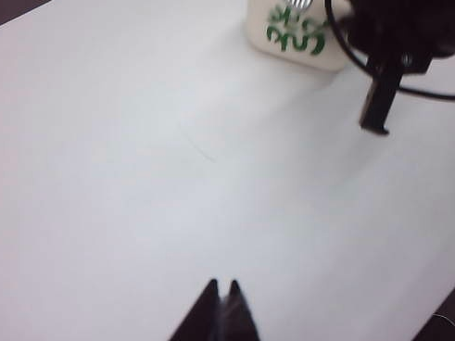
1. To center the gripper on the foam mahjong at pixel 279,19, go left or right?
Right.
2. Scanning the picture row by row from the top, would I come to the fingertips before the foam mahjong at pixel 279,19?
No.
